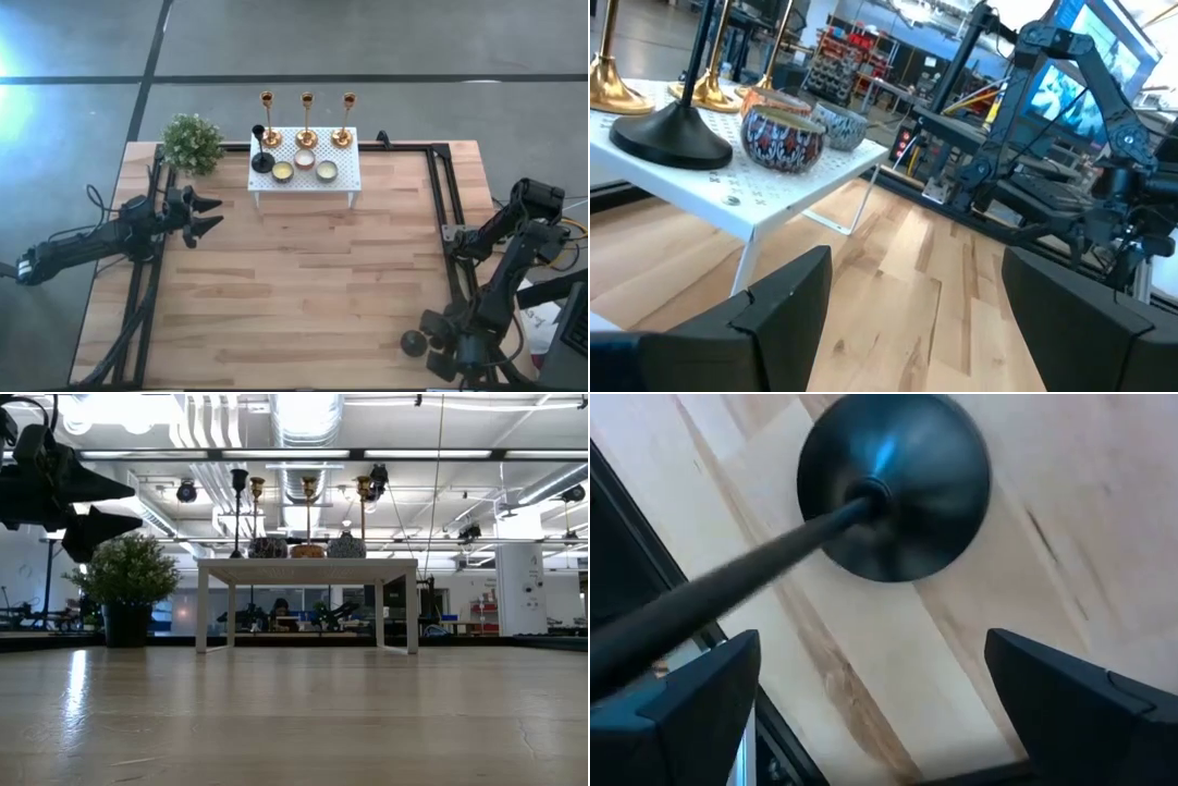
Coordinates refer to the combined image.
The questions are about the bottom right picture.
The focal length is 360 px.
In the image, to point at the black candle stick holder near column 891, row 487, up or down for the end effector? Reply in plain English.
In the gripper's camera frame, the direction toward the black candle stick holder near column 891, row 487 is up.
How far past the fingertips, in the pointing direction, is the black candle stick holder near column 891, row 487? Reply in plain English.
Measured along the approach axis, the fingertips are short of the black candle stick holder near column 891, row 487 by 2.7 centimetres.
